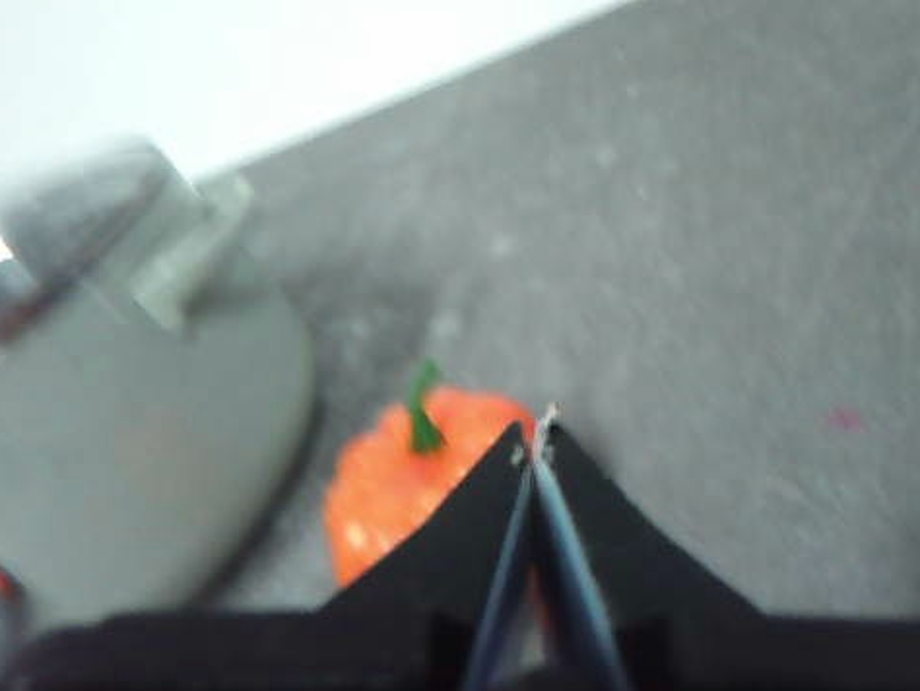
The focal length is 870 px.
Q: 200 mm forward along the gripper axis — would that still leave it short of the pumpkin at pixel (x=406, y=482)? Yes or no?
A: no
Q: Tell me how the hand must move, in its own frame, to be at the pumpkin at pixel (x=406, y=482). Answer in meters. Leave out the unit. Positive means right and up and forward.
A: -0.040, -0.090, 0.120
